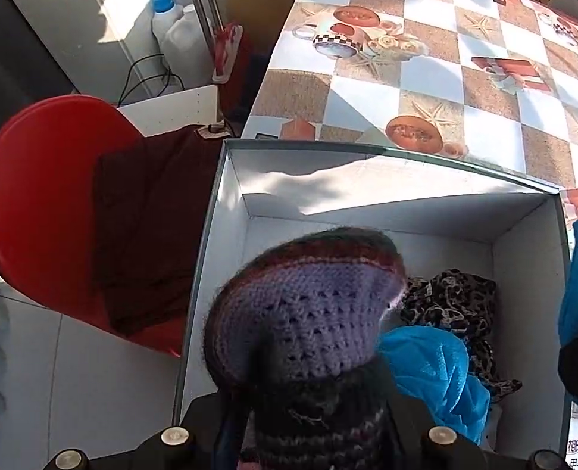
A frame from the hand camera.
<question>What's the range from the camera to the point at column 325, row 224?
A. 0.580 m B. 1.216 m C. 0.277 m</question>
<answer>C</answer>
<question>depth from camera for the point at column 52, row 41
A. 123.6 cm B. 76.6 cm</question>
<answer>B</answer>
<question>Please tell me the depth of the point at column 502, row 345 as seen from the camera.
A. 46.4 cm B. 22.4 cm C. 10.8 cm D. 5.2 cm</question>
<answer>B</answer>
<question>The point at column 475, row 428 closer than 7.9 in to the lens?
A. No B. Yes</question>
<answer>B</answer>
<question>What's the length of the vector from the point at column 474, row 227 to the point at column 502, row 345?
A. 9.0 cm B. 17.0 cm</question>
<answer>A</answer>
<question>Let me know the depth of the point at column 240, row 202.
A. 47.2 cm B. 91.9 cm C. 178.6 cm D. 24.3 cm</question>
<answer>D</answer>
